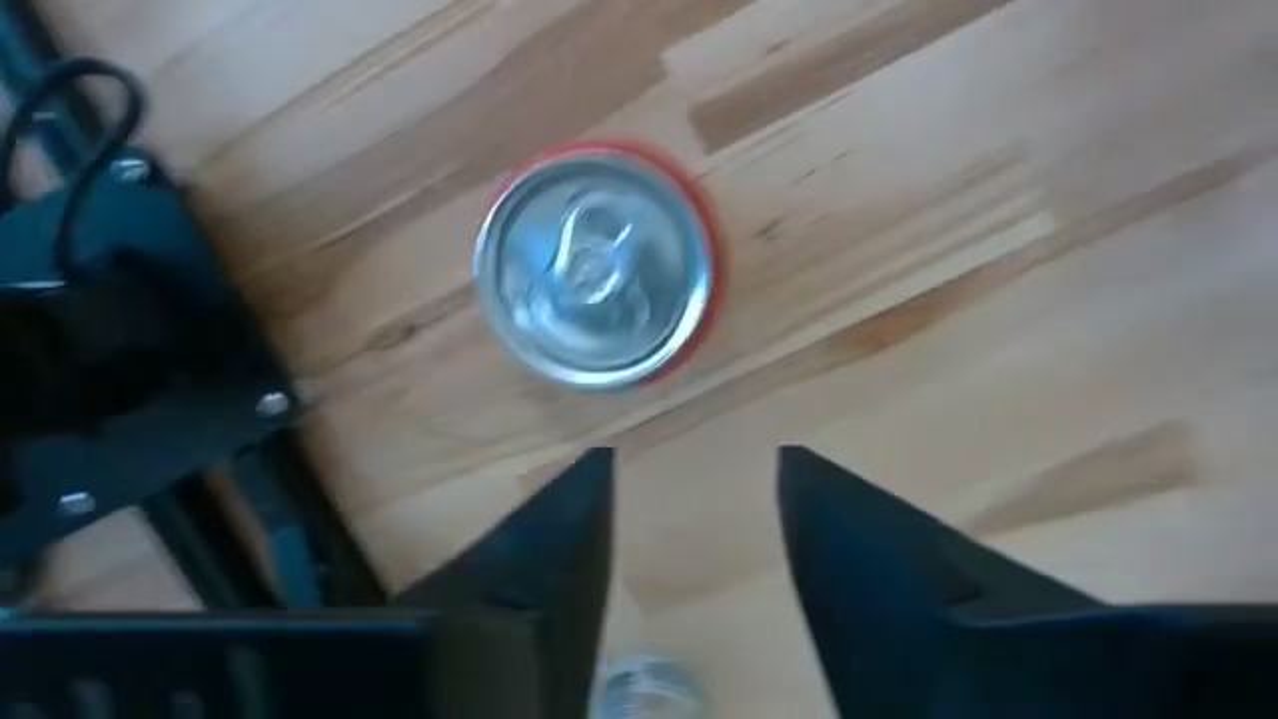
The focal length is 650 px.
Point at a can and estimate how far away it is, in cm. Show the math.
Pixel: (596, 232)
Edge pixels: (595, 142), (595, 388)
Size in the image = 388 - 142 = 246 px
True size ≈ 5.7 cm
Depth = focal length · true size / size in the image = 650 · 5.7 / 246 = 15.1 cm
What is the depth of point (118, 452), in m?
0.272
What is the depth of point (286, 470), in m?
0.291
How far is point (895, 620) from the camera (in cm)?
6.8
